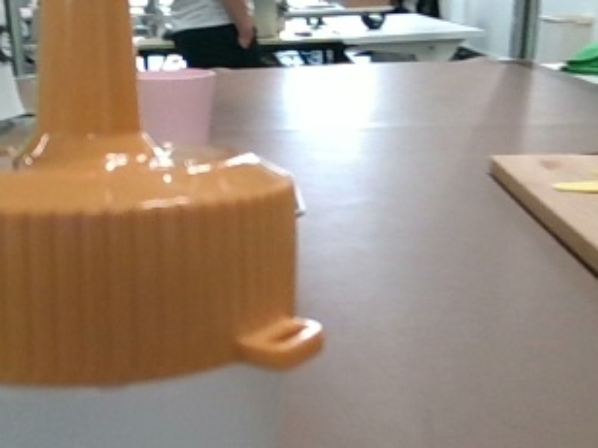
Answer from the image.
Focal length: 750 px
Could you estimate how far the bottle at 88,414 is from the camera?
Around 7.3 centimetres.
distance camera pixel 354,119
Around 111.8 centimetres.
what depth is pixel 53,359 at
It's 7.1 centimetres away.
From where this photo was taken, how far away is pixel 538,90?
I'd estimate 135.8 centimetres.
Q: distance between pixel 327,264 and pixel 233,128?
It's about 56.1 centimetres.
